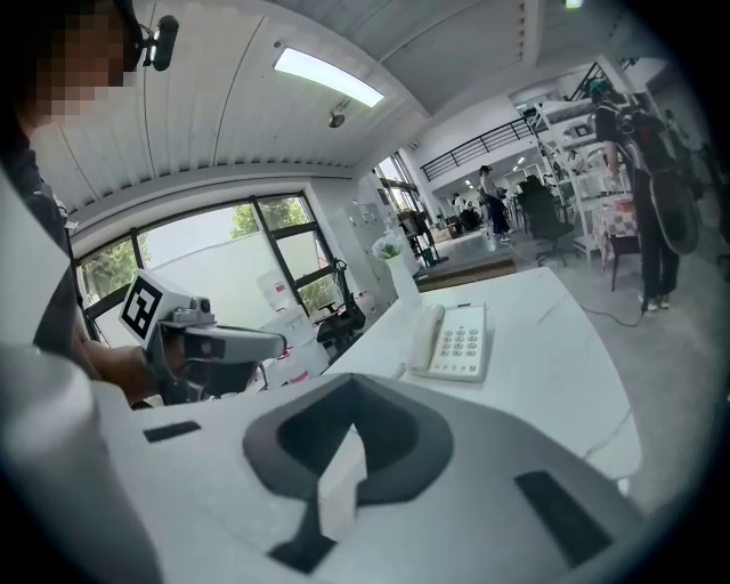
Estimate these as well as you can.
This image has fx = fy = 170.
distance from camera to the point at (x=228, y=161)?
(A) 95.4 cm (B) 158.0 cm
B
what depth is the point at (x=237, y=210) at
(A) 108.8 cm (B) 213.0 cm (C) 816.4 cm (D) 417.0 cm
B
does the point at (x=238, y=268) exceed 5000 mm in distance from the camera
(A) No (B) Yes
A
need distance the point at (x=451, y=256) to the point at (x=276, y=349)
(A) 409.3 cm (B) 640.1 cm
A
